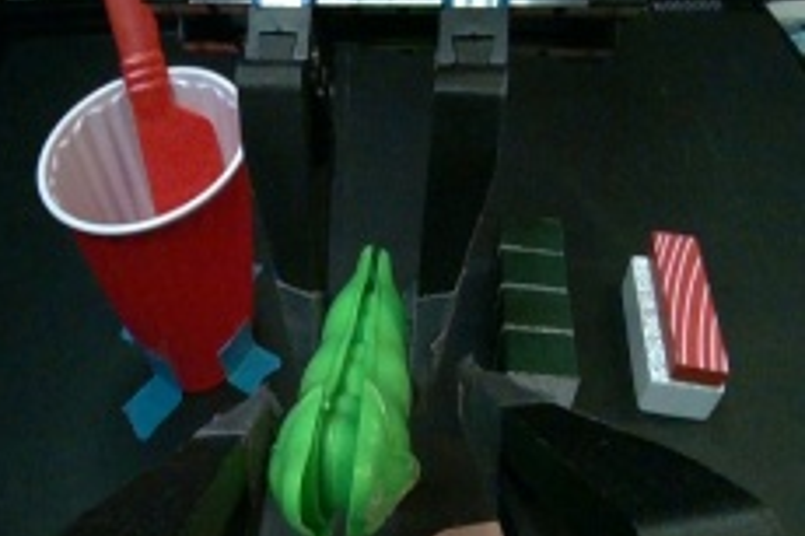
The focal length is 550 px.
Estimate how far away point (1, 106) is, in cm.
57.4
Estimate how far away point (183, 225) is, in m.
0.291
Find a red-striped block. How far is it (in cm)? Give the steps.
Location: (694, 345)
Edge pixels: (662, 313), (710, 304)
Span in pixels = √((710 - 662)² + (313 - 304)²) = 49 px
True span ≈ 3.2 cm
Depth = focal length · true span / span in pixels = 550 · 3.2 / 49 = 35.9 cm
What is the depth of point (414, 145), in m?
0.512
